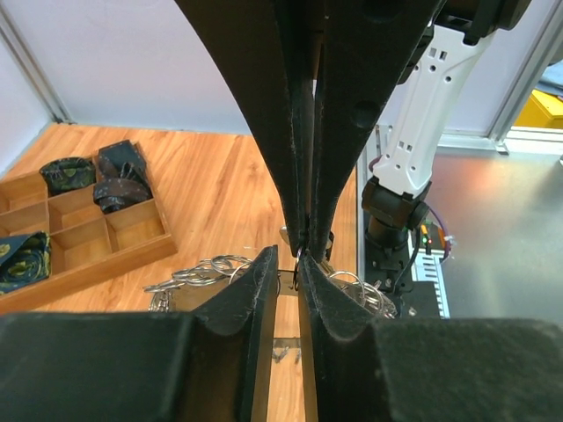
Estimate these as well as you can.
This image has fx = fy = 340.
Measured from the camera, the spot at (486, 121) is 73 cm away.
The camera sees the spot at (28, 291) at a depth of 48 cm.
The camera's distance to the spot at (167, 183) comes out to 67 cm.
